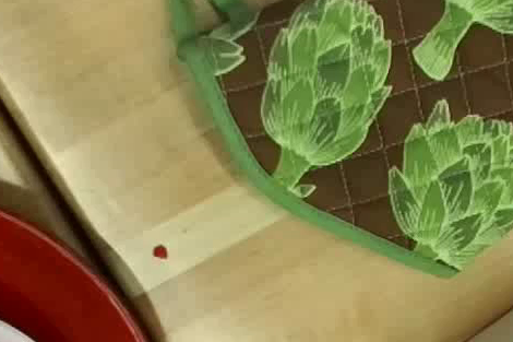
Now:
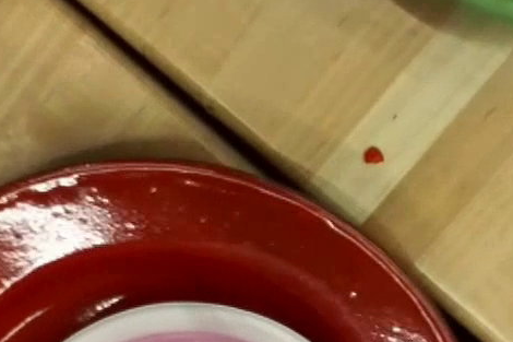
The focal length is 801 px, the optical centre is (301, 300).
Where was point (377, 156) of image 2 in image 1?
[162, 253]
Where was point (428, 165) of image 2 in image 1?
[198, 273]
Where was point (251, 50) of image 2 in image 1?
[95, 145]
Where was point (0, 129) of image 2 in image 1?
out of view
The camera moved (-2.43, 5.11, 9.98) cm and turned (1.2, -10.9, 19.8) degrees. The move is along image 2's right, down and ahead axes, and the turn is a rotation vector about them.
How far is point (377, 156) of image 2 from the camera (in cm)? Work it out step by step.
In image 1: (162, 253)
Lens distortion: small
With the camera's turn undone = (162, 253) rotated by (-1.2, 10.9, -19.8) degrees = (308, 293)
Shift in y = 293 - 156 = 137 px
Pixels from centre = 293 - 300 = -7 px
Depth = (focal length × move down - pixels from centre × move ahead) / shift = (801 × 5.11 - (-7) × 9.98) / 137 = (4093.11 - (-69.86)) / 137 = 4162.97 / 137 = 30.4 cm
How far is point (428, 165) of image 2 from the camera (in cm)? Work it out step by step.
In image 1: (198, 273)
Lens distortion: small
With the camera's turn undone = (198, 273) rotated by (-1.2, 10.9, -19.8) degrees = (348, 300)
Shift in y = 300 - 165 = 135 px
Pixels from centre = 300 - 300 = 0 px
Depth = (focal length × move down - pixels from centre × move ahead) / shift = (801 × 5.11 - 0 × 9.98) / 135 = (4093.11 - 0) / 135 = 4093.11 / 135 = 30.3 cm
